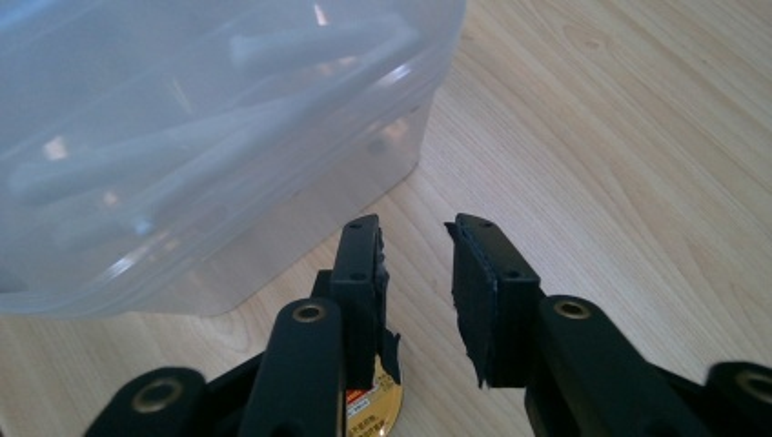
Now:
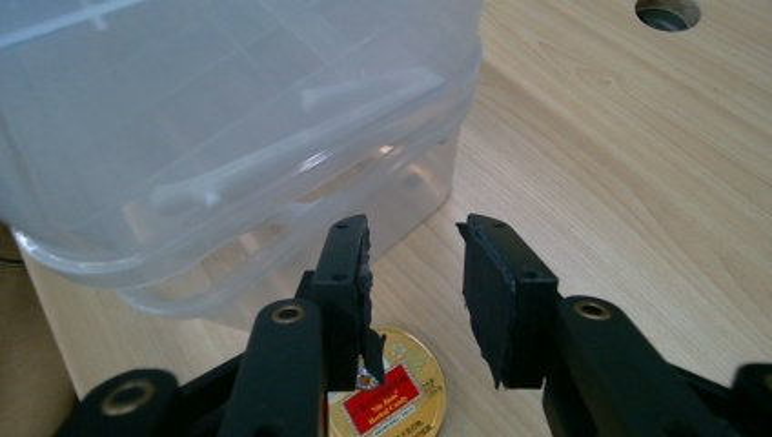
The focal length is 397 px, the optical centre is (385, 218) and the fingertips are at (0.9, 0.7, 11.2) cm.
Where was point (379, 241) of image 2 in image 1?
[338, 213]
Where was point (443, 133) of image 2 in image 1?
[415, 100]
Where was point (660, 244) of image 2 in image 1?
[632, 229]
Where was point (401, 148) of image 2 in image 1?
[366, 118]
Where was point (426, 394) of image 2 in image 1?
[382, 387]
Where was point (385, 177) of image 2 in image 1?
[347, 147]
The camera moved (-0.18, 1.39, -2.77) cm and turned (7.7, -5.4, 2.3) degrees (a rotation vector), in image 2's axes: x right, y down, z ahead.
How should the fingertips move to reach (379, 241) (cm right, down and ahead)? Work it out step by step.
Same point in image 1: (338, 213)
Lens distortion: small
Without the rotation = (338, 213) rotated by (-7.7, 5.4, -2.3) degrees = (376, 268)
Parallax in y = 268 - 241 = 27 px
Pixels from centre = 268 - 218 = 50 px
Depth = (focal length × move down - pixels from centre × move ahead) / parallax = (397 × 1.39 - 50 × (-2.77)) / 27 = (551.83 - (-138.5)) / 27 = 690.33 / 27 = 25.6 cm
Right of the camera = (x - centre x) × depth / focal length = (379 - 385) × 25.6 / 397 = -0.4 cm
Down from the camera = (y - centre y) × depth / focal length = (241 - 218) × 25.6 / 397 = 1.5 cm
From the fingertips = (right, down, depth) - fingertips = (-0.4, 1.5, 25.6) - (0.9, 0.7, 11.2) = (-1.3, 0.8, 14.4) cm
Between the fingers? no
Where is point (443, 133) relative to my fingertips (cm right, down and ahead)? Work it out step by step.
Same point in image 1: (415, 100)
Lens distortion: small
Without the rotation = (415, 100) rotated by (-7.7, 5.4, -2.3) degrees = (448, 153)
Parallax in y = 153 - 133 = 20 px
Pixels from centre = 153 - 218 = -65 px
Depth = (focal length × move down - pixels from centre × move ahead) / parallax = (397 × 1.39 - (-65) × (-2.77)) / 20 = (551.83 - 180.05) / 20 = 371.78 / 20 = 18.6 cm
Right of the camera = (x - centre x) × depth / focal length = (443 - 385) × 18.6 / 397 = 2.7 cm
Down from the camera = (y - centre y) × depth / focal length = (133 - 218) × 18.6 / 397 = -4.0 cm
From the fingertips = (right, down, depth) - fingertips = (2.7, -4.0, 18.6) - (0.9, 0.7, 11.2) = (1.8, -4.7, 7.4) cm
Between the fingers? no
